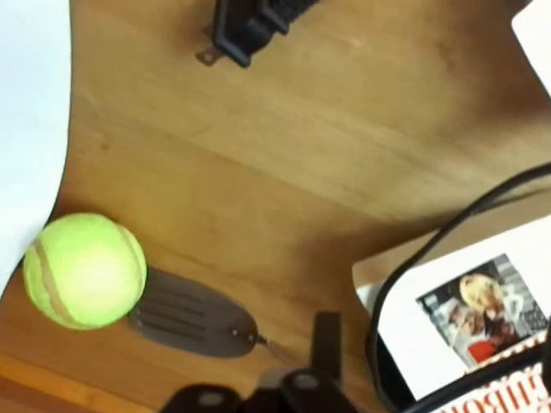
<question>Estimate how far the tennis ball near <85, 258> lies from the book near <509, 272> in the physical scene. Use inches.</question>
<answer>8.1 inches.</answer>
<question>Depth of the tennis ball from the viewer (inches)?</question>
<answer>12.0 inches.</answer>
<question>In the real world, how wide is the tennis ball (inches)?</question>
<answer>2.3 inches.</answer>
<question>Which is nearer in depth, the black plug or the book?</question>
<answer>The black plug.</answer>
